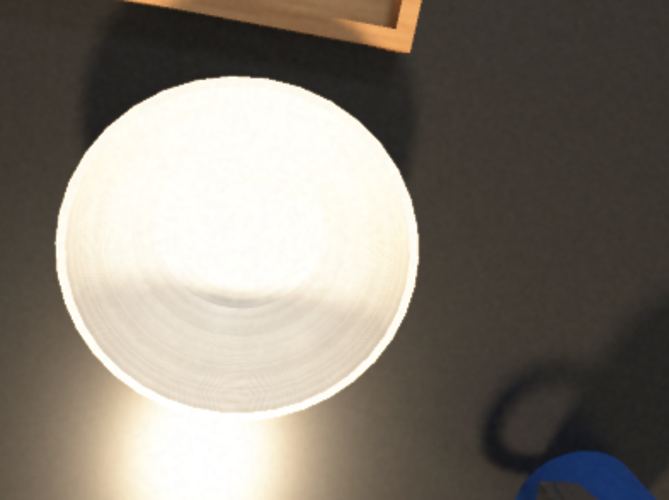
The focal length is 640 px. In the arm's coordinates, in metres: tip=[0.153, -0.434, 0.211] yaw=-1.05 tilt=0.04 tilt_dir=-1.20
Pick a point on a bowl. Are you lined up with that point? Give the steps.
Bowl: pixel (237, 249)
Where the gripper would land: (250, 213)
Gap right in the image ≈ -0.005 m
Gap up in the image ≈ -0.015 m
Image right, in the arm's axes = (cos(yaw), sin(yaw)) = (cos(-1.05), sin(-1.05)) = (0.498, -0.867)
Image up, in the arm's axes = (-sin(yaw), cos(yaw)) = (0.867, 0.498)
Move = gap right * image right + gap up * image up = -0.005 * (0.498, -0.867) + (-0.015) * (0.867, 0.498) = (-0.015, -0.003) m
New position = tip + move = (0.153, -0.434) + (-0.015, -0.003) = (0.138, -0.437) m
Distance to move = sqrt((-0.015)^2 + (-0.003)^2) = 0.015 m
Lined up (within 0.02 m)? 0.015 < 0.02, so yes
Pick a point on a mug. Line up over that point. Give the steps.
Mug: pixel (615, 494)
Where the gripper would land: (250, 213)
Gap right in the image ≈ 0.165 m
Gap up in the image ≈ -0.125 m
Image right, in the arm's axes = (cos(yaw), sin(yaw)) = (cos(-1.05), sin(-1.05)) = (0.498, -0.867)
Image up, in the arm's axes = (-sin(yaw), cos(yaw)) = (0.867, 0.498)
Move = gap right * image right + gap up * image up = 0.165 * (0.498, -0.867) + (-0.125) * (0.867, 0.498) = (-0.026, -0.205) m
New position = tip + move = (0.153, -0.434) + (-0.026, -0.205) = (0.127, -0.639) m
Distance to move = sqrt((-0.026)^2 + (-0.205)^2) = 0.207 m
Already lined up (within 0.02 m)? 0.207 >= 0.02, so no
